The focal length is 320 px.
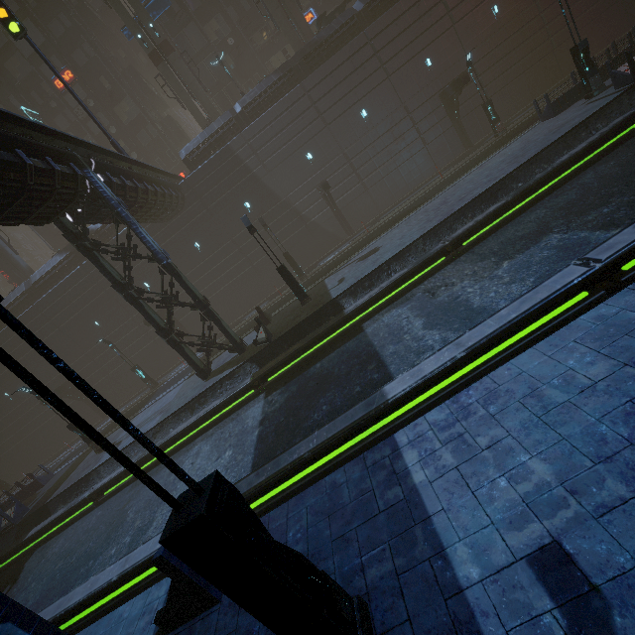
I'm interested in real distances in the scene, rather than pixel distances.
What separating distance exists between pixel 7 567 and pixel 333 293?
21.5 metres

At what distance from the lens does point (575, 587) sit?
274 centimetres

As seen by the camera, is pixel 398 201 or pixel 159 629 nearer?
pixel 159 629

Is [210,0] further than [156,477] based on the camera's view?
Yes

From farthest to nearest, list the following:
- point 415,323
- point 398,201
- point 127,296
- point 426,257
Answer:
point 398,201 > point 127,296 > point 426,257 > point 415,323

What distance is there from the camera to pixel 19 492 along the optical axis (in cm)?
2188

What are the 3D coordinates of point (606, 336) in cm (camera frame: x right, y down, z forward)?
(411, 27, 451)

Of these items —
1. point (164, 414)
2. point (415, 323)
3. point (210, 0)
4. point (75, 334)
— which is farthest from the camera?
point (210, 0)

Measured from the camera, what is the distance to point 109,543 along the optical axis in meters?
11.4

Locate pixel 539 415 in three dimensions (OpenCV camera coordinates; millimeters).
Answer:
(2927, 1290, 4191)

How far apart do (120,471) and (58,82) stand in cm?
3906

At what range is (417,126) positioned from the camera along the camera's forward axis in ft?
86.3

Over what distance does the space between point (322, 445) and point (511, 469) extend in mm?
4101

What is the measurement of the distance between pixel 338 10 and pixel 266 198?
16718mm

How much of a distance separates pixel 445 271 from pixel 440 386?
6703 mm

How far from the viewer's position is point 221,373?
54.5ft

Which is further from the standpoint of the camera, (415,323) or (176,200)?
(176,200)

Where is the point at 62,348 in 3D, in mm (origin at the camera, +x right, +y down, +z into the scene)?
(-24254, 2967, 30141)

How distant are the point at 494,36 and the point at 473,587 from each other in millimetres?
34959

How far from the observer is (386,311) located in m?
12.9

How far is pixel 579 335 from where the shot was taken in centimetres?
480

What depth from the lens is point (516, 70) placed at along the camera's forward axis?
25547mm

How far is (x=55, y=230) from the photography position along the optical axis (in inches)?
1417
